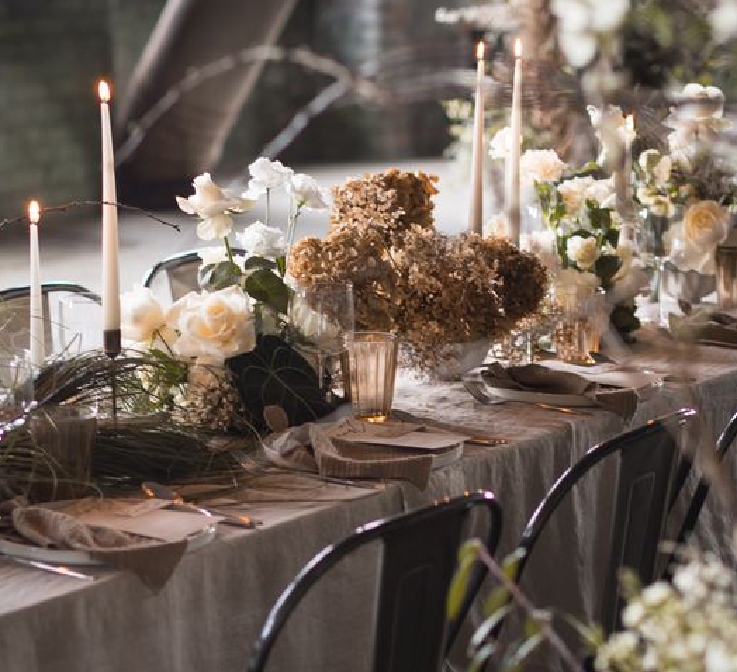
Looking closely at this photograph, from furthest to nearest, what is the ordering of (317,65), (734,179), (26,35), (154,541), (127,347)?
(26,35) > (734,179) > (127,347) > (154,541) > (317,65)

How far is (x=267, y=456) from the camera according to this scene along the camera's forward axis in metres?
2.43

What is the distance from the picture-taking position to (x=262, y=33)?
11.1 m

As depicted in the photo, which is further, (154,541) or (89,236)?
(89,236)

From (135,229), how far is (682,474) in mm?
8712

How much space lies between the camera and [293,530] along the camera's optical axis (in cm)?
217

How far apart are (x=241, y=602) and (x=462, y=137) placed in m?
4.31

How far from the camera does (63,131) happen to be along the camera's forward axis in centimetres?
1030

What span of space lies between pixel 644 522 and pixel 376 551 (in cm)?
37

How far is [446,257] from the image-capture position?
9.54ft

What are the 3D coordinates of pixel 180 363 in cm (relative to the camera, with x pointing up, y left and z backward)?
(-4, 29, -259)

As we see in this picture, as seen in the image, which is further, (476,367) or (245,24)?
(245,24)

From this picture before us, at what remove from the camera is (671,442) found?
2336 mm

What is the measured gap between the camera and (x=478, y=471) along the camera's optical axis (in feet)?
8.38

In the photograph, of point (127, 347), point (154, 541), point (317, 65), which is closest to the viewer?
point (317, 65)

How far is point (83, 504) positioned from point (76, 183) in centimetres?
859

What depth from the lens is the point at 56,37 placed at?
10.1 m

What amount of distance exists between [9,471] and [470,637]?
29.2 inches

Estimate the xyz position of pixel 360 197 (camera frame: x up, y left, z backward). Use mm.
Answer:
(245, 14, -3011)

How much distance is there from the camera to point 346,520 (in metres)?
2.26

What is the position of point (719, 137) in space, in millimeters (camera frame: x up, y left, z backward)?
(112, -198, -970)

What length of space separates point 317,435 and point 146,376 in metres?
0.30

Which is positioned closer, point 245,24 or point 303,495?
point 303,495
